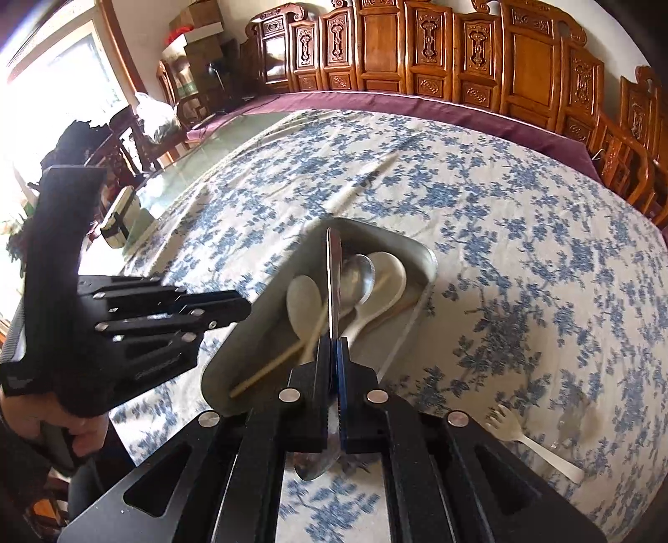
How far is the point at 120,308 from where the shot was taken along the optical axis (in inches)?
4.93

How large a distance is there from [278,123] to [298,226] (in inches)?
17.90

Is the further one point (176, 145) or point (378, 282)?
point (176, 145)

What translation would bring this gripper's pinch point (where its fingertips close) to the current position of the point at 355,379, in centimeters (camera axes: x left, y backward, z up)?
(-0.7, 3.9, 0.0)

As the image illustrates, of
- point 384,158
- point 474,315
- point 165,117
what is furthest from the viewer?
point 165,117

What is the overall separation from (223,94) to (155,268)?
60.74 inches

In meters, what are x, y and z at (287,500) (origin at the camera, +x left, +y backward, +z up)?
(0.038, -0.157, -0.186)

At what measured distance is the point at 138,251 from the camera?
0.393 meters

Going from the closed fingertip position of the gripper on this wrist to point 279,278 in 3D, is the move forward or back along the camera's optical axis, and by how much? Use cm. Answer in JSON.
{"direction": "forward", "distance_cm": 10.0}

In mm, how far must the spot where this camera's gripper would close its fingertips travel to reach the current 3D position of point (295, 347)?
107

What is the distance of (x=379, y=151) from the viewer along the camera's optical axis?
0.415 meters

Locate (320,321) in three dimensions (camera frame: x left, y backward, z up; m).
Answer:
(0.011, -0.230, -0.036)

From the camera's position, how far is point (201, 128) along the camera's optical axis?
3.764 feet

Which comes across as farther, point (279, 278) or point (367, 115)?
point (367, 115)

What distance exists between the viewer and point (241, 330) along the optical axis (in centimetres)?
20.7

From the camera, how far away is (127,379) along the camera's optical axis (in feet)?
0.258

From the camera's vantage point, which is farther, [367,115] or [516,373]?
[367,115]

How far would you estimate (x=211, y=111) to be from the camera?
1.274 m

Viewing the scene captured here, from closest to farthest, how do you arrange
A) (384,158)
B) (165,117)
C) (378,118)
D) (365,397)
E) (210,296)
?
(365,397) → (210,296) → (384,158) → (378,118) → (165,117)

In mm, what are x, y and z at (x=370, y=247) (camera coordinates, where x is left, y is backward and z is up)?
(-38, -254, 34)

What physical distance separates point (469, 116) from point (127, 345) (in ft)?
3.574

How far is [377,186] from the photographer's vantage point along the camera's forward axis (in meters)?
0.355

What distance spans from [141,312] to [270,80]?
1.768 m

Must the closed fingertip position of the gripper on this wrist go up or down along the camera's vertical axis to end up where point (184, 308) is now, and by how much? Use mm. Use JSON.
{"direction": "up", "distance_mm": 19}

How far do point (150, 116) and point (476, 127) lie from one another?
1927mm

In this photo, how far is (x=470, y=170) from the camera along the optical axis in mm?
349

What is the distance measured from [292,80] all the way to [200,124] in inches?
24.41
